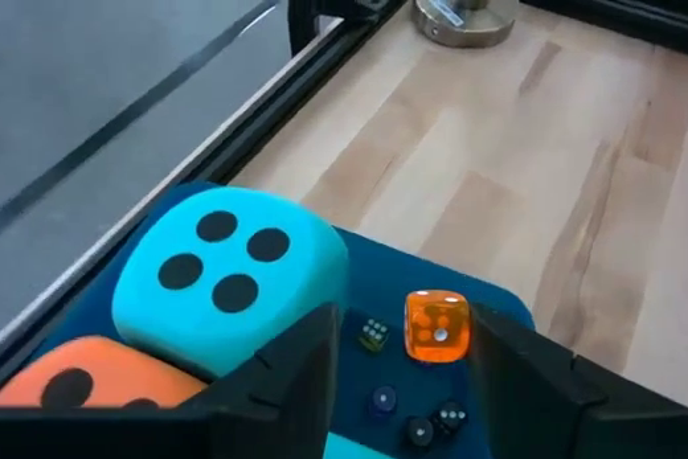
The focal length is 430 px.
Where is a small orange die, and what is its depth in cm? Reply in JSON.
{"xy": [437, 326], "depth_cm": 9.9}
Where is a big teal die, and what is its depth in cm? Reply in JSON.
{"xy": [237, 265], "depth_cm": 17.0}
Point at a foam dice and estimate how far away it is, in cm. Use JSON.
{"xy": [93, 372], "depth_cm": 15.0}
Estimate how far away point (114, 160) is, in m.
1.44
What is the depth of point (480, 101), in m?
0.35
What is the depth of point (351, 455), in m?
0.14
